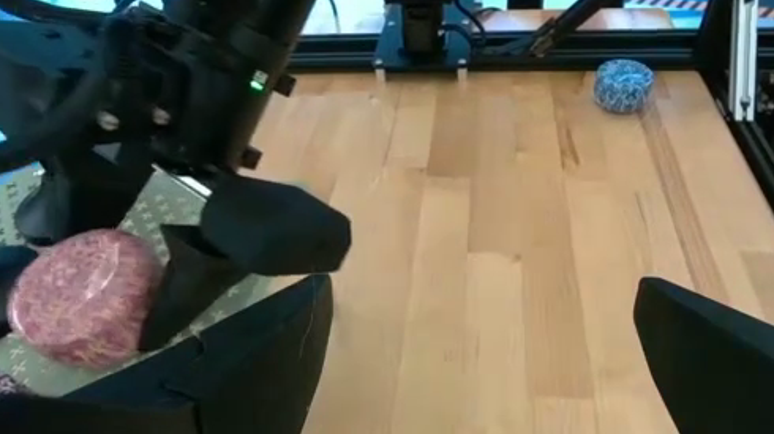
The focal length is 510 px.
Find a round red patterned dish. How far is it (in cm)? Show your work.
Position in the image: (79, 300)
Edge pixels: (61, 362), (103, 231)
Apparent size = sqrt((103 - 61)^2 + (362 - 231)^2) = 138 px
Real size: about 6.1 cm
Depth = focal length * real size / apparent size = 510 * 6.1 / 138 = 22.5 cm
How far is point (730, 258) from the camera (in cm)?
44.5
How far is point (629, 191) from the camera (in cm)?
50.9
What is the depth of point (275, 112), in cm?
63.9
